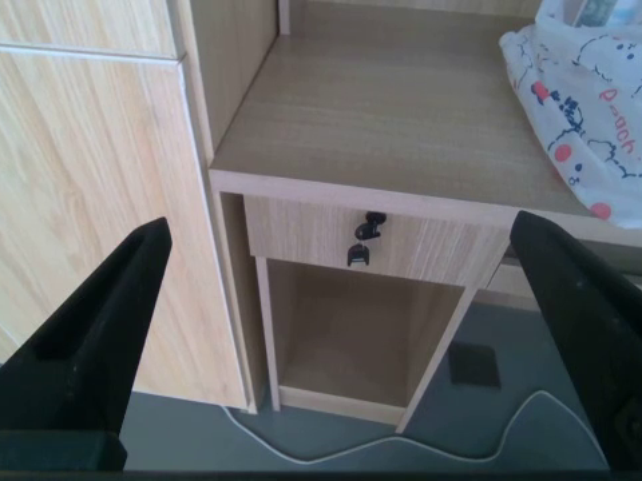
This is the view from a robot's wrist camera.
(1) How far back from the lens is the spot at pixel [484, 309]?
Solution: about 120.3 cm
(2) Seen from the camera, which is farther off, the spot at pixel [503, 314] or the spot at pixel [573, 190]?
Solution: the spot at pixel [503, 314]
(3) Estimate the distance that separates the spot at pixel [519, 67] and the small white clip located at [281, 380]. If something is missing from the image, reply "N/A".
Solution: N/A
(4) Is the keyed drawer located at [373, 246] farther from the camera than the spot at pixel [494, 302]? If something is missing from the image, reply "N/A".
Solution: no
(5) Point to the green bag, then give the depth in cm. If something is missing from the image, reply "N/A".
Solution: N/A
(6) In this picture, how far from the camera is the shopping bag? If something is missing from the image, reply "N/A".
Solution: about 38.4 cm
